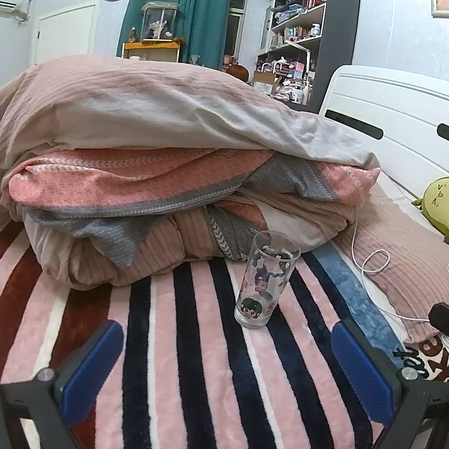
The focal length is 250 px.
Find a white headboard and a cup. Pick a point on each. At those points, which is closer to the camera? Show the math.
White headboard: at (417, 112), depth ≈ 65.0 cm
Cup: at (274, 253), depth ≈ 31.7 cm
Comparison: 31.7 < 65.0
Closer: cup
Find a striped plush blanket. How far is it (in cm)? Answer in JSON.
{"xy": [209, 408], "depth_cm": 24.5}
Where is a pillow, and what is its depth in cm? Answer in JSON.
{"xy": [415, 281], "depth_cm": 36.8}
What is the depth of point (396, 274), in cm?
40.6
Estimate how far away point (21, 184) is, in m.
0.254
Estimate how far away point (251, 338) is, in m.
0.337
